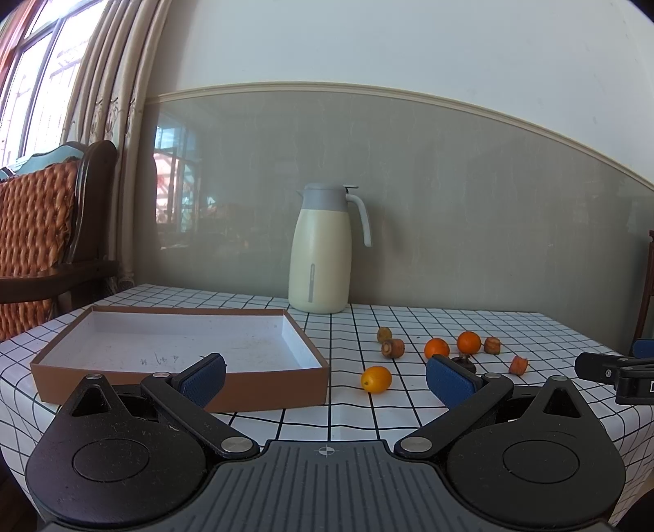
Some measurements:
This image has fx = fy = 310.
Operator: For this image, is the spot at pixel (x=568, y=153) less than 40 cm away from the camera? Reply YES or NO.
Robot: NO
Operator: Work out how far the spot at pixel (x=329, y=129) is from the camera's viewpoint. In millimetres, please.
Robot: 730
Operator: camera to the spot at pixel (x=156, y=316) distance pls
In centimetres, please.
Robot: 43.6
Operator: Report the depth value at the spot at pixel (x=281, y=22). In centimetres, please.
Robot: 68.1
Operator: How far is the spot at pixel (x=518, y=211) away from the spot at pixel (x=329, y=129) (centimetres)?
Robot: 58.5
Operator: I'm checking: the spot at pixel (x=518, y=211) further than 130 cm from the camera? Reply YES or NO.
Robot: NO
